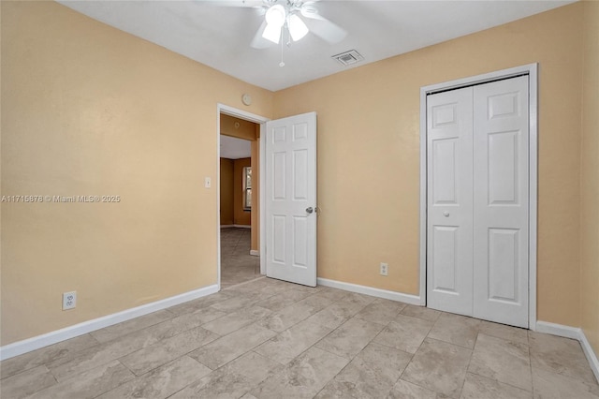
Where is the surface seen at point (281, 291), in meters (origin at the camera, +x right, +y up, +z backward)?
(-0.21, -1.07, -3.32)

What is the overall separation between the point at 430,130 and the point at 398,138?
1.05 feet

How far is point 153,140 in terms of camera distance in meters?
2.76

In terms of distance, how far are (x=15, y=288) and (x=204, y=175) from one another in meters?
1.76

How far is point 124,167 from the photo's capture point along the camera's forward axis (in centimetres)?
256

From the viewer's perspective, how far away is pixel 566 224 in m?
2.21

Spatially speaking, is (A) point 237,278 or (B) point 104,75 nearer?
(B) point 104,75

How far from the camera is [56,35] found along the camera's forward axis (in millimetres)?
2170

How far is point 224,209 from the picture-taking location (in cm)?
1066

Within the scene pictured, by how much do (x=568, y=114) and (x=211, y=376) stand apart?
316 centimetres

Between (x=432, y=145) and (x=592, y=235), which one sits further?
(x=432, y=145)

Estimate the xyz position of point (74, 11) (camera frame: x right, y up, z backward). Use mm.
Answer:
(-1776, 1481, -2256)

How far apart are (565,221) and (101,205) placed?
375 centimetres

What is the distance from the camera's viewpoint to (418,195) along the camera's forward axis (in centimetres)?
287

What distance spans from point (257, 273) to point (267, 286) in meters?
0.67

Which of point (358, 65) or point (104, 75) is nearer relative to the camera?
point (104, 75)

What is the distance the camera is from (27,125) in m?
2.04

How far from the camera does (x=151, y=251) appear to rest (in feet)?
9.00

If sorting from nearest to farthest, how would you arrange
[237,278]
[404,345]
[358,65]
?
[404,345]
[358,65]
[237,278]

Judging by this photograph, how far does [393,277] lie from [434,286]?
15.8 inches

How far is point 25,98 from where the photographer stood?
203cm

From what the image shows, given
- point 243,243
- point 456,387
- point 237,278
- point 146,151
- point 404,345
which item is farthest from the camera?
point 243,243

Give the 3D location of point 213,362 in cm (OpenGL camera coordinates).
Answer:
(-56, -107, -187)
